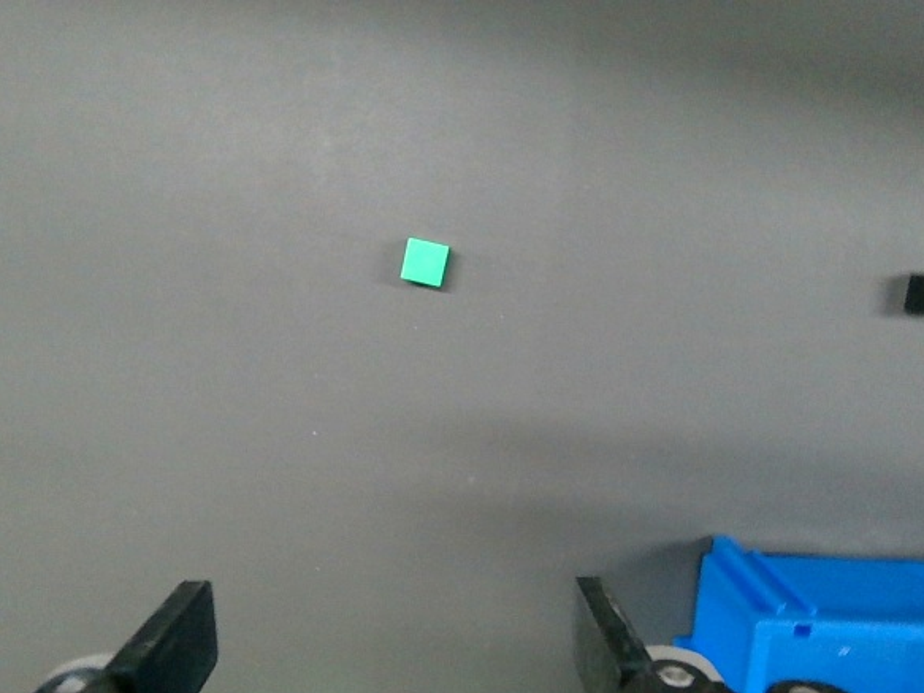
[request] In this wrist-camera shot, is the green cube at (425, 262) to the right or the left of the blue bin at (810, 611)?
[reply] left
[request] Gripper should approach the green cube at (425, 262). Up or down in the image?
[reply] up
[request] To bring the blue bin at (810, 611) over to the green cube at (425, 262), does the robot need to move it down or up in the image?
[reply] up
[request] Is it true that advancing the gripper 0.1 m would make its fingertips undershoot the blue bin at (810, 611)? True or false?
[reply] True.
